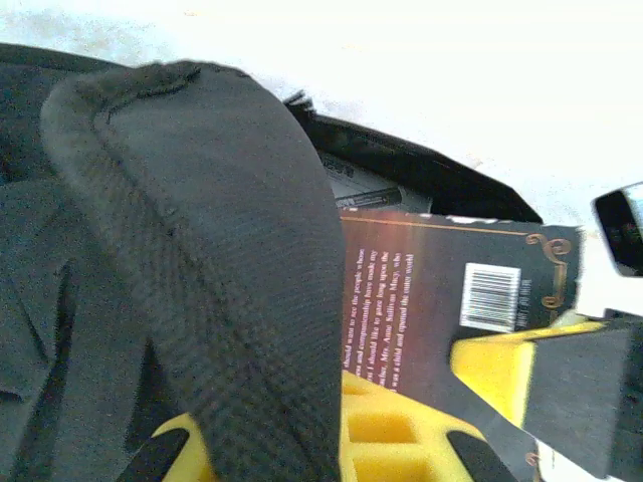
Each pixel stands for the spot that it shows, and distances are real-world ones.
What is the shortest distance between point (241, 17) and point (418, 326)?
1.179 ft

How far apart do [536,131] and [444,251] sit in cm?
29.8

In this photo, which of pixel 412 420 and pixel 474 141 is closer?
pixel 412 420

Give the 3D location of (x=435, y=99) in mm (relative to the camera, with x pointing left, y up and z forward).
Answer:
(-124, 148, 404)

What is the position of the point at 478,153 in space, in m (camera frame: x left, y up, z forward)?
(-0.166, 0.093, 0.399)

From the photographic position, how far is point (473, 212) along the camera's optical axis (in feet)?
0.982

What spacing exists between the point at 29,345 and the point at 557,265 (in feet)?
0.914

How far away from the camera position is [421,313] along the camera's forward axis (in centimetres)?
19.9

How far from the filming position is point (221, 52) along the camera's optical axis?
1.277 ft

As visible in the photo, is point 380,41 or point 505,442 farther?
point 380,41

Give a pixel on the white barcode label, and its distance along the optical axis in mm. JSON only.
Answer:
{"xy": [493, 298], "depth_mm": 191}

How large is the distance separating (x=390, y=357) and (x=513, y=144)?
1.013 ft

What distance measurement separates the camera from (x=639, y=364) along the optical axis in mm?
152

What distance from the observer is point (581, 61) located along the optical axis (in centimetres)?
43.2

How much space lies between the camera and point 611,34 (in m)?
0.442

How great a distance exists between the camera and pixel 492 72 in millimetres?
417

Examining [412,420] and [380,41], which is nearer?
[412,420]

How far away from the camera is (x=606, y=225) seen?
198mm
